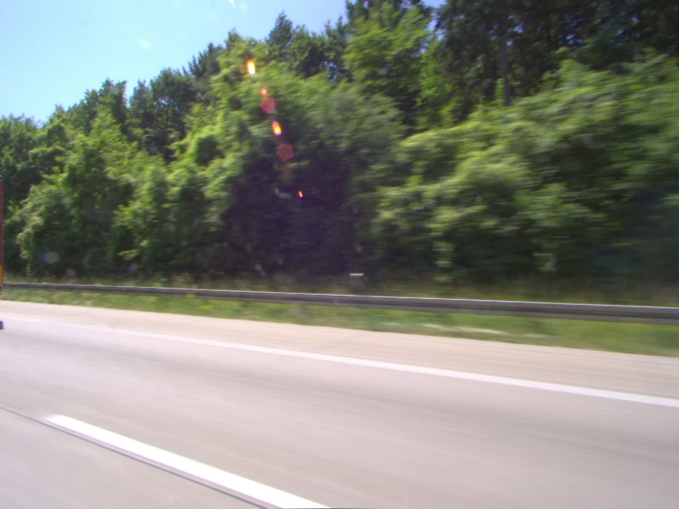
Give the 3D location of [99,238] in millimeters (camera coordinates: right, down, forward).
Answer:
(-13937, -899, 23612)

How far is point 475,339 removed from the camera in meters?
8.79

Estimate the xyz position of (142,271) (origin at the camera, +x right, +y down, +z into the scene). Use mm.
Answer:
(-10138, 844, 21063)

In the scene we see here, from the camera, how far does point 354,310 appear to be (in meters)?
11.1

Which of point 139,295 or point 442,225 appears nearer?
point 442,225

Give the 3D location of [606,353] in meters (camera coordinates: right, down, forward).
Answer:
(4.77, 1.70, 7.63)

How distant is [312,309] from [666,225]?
938 cm

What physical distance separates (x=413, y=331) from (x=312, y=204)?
341 inches

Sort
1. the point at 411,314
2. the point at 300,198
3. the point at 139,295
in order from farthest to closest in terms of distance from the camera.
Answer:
the point at 300,198 > the point at 139,295 > the point at 411,314

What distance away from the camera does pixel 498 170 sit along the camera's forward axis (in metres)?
13.7

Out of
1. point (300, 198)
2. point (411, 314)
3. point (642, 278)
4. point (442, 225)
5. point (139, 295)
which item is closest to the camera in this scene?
point (411, 314)

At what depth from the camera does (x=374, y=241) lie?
1483cm

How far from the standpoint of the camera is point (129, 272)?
22147mm

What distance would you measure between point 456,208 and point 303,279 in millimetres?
6149

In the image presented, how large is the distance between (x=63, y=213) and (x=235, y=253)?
1417 cm

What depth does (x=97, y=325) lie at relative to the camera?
10796mm

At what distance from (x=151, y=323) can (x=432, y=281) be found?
8538 mm

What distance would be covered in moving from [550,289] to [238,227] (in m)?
11.7

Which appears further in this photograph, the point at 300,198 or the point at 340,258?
the point at 300,198

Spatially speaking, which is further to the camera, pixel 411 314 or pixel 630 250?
pixel 630 250

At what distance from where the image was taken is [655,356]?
23.9 feet

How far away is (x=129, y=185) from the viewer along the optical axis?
23259mm

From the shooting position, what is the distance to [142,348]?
766 centimetres
